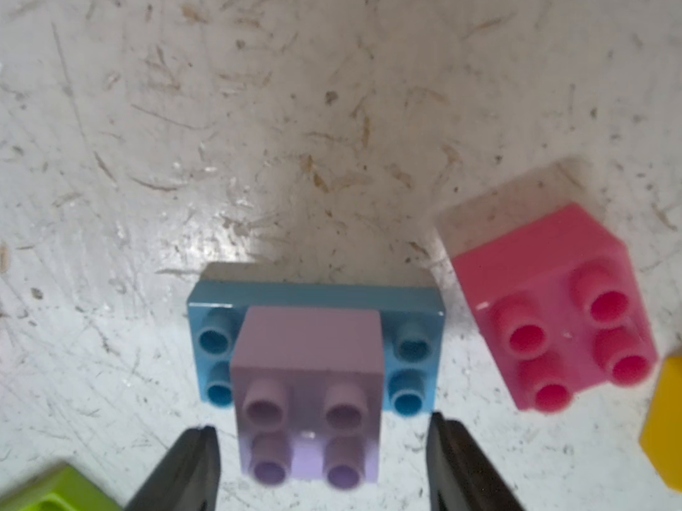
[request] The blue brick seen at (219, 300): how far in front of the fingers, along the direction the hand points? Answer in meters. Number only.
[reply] 0.021
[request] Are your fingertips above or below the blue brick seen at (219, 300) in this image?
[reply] Below
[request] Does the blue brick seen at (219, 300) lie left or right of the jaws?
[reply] left
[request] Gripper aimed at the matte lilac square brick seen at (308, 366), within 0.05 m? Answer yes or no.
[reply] Yes
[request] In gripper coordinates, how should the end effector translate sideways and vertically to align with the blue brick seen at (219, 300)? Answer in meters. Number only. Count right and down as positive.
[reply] [-0.024, -0.023]
